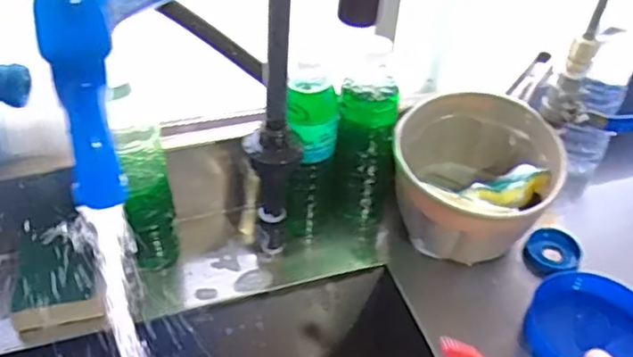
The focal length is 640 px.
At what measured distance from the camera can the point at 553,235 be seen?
69.5 cm

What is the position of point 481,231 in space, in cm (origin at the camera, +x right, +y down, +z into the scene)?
(15.5, 5.0, 60.5)

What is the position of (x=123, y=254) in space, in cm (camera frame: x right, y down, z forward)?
(-8.6, 3.4, 28.6)

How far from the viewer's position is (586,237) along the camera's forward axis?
31.31 inches

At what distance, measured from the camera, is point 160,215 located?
0.612m

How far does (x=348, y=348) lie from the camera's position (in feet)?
2.947

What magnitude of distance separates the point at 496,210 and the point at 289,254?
22.8 centimetres

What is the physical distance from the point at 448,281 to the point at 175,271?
0.965ft

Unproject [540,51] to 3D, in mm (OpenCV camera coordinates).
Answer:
(265, -150, 763)

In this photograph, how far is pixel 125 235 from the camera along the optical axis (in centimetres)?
28.3

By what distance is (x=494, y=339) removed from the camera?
66.5 centimetres

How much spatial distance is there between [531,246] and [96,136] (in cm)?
54.0

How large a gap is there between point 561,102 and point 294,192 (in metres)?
0.282

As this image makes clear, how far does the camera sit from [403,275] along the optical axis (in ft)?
2.409

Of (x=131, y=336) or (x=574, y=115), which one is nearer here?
(x=131, y=336)

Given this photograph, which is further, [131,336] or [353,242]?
[353,242]

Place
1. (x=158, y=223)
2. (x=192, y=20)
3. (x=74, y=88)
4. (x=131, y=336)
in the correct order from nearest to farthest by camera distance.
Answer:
(x=74, y=88) → (x=131, y=336) → (x=158, y=223) → (x=192, y=20)

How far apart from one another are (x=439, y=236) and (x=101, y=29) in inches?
17.90

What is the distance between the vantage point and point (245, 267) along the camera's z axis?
0.664 metres

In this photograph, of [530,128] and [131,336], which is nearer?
[131,336]

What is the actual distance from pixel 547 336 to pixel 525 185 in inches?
6.12

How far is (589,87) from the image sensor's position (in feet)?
2.402

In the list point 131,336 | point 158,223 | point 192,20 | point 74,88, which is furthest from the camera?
point 192,20
